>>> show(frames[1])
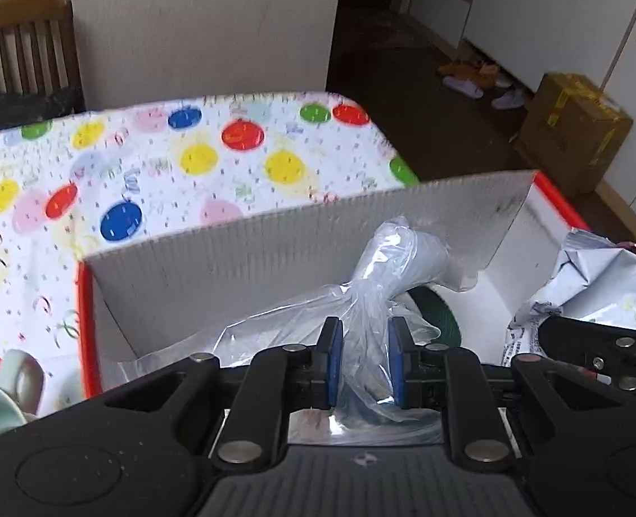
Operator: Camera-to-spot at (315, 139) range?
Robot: 403 millimeters
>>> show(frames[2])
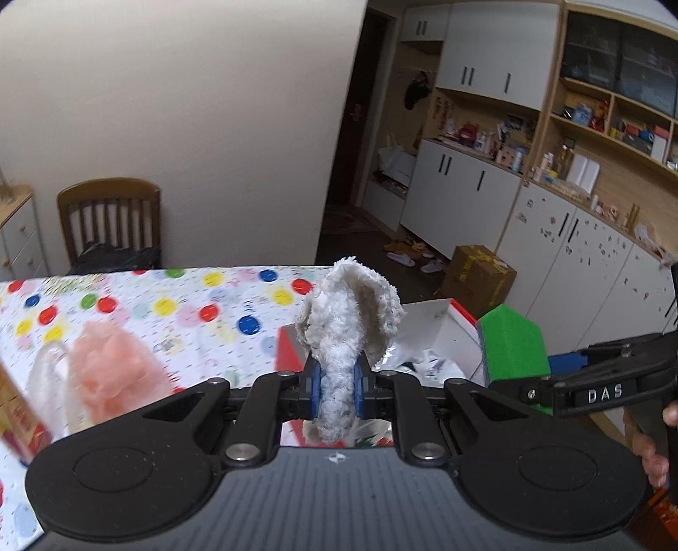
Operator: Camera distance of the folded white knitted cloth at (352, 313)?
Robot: 131 millimeters
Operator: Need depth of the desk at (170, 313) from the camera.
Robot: 452 millimeters
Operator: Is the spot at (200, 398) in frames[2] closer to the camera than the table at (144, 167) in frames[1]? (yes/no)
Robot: Yes
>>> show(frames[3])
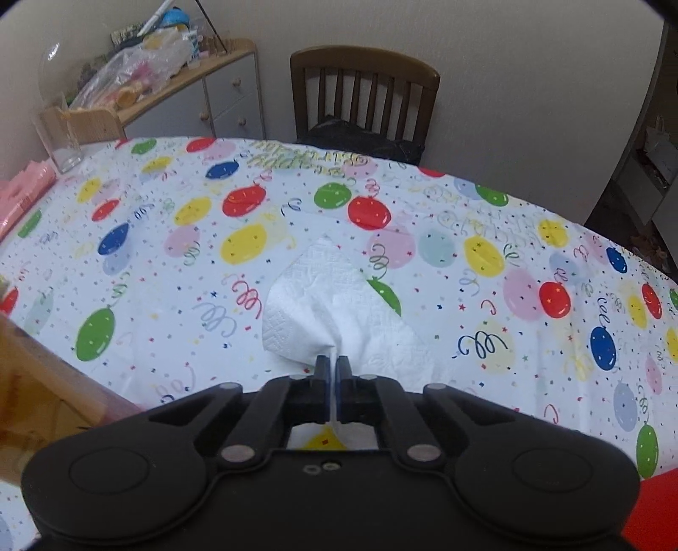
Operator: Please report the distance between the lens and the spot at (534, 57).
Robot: 554 millimeters
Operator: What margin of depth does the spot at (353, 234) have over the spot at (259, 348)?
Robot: 62 millimeters
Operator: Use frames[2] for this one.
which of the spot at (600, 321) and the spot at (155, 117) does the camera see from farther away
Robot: The spot at (600, 321)
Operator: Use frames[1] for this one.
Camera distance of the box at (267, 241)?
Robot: 207 millimeters
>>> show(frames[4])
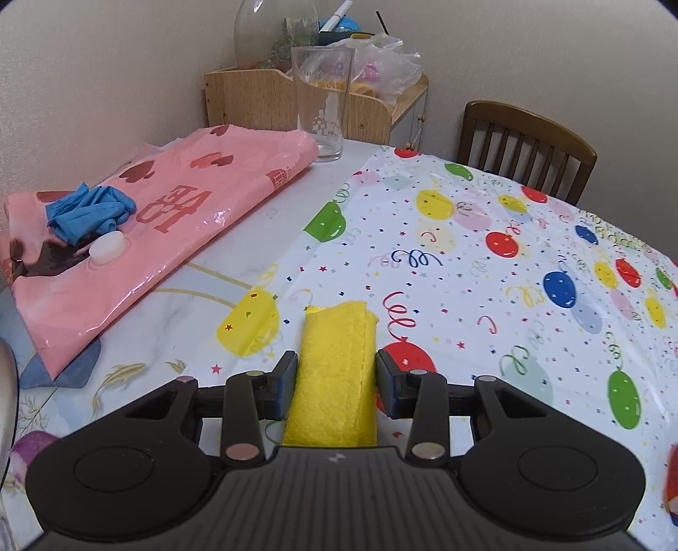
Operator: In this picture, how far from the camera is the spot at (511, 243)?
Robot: 266 millimeters
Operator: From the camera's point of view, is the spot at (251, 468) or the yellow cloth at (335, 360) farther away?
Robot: The yellow cloth at (335, 360)
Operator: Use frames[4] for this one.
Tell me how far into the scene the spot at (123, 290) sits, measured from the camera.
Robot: 191 millimeters
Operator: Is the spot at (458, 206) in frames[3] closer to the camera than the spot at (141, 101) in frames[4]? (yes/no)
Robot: Yes
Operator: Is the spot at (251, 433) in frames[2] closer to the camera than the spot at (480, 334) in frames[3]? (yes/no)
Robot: Yes
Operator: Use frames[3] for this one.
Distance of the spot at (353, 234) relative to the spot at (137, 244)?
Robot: 204 millimeters
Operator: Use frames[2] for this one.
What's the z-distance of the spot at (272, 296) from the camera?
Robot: 545 millimeters
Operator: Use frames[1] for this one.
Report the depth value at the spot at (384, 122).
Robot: 1674 millimeters
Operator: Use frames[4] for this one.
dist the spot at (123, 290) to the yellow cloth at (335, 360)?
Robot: 166 millimeters
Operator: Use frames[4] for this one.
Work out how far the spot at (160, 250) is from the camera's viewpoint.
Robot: 221 millimeters
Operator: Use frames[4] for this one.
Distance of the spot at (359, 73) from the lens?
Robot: 437 millimeters
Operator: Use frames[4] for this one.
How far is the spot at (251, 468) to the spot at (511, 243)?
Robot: 290 millimeters
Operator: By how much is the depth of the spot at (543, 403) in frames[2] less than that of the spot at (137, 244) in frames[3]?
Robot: 119 millimeters
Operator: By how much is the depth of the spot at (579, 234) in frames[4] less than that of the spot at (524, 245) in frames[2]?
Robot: 1343 millimeters
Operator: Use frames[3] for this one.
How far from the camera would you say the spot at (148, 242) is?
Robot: 260 millimeters
